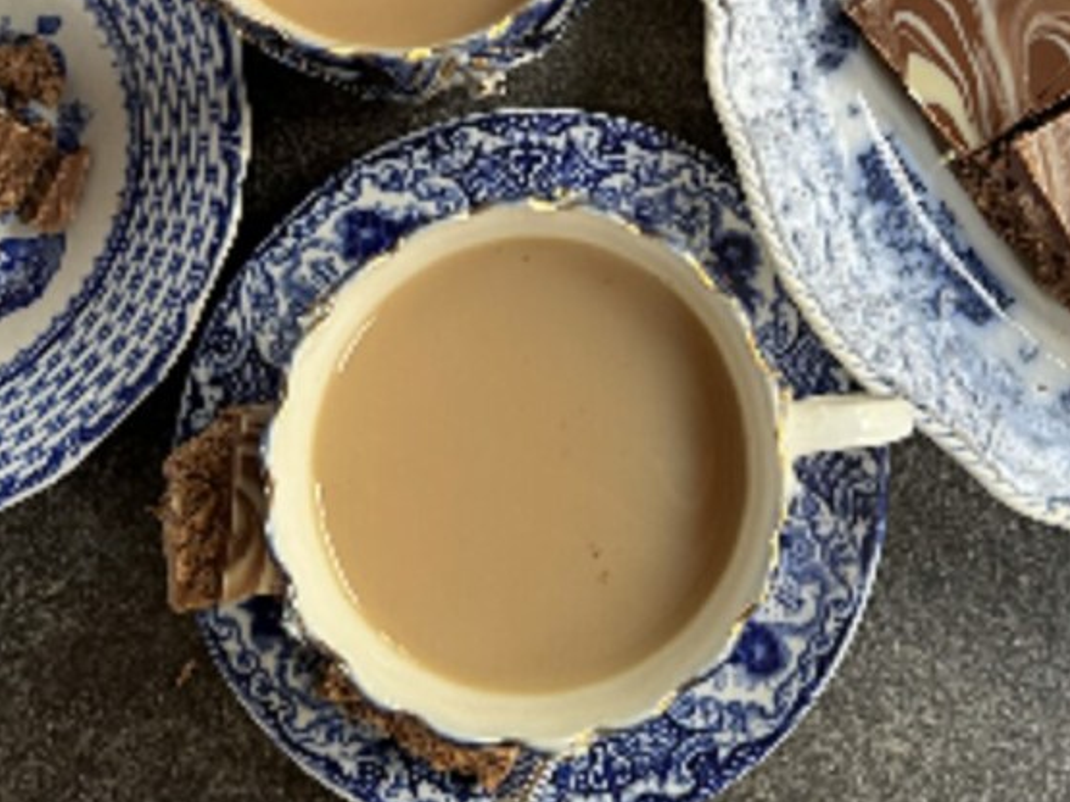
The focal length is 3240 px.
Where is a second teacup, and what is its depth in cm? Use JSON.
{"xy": [538, 473], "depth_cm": 55.9}
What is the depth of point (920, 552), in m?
0.610
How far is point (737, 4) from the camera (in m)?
0.589
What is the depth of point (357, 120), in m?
0.618
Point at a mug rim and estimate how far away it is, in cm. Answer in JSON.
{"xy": [479, 700], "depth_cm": 55.4}
